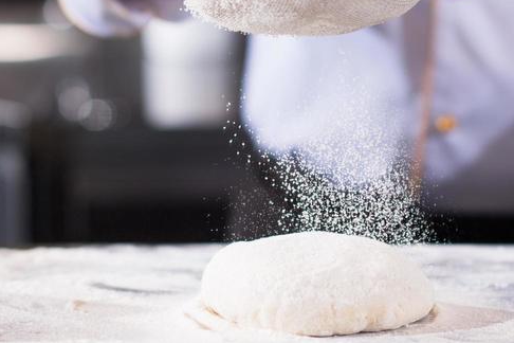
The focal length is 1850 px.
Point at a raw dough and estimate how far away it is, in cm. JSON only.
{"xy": [315, 285], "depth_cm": 133.4}
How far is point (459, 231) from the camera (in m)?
1.821
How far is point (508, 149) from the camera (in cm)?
181.2
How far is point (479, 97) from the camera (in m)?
1.807
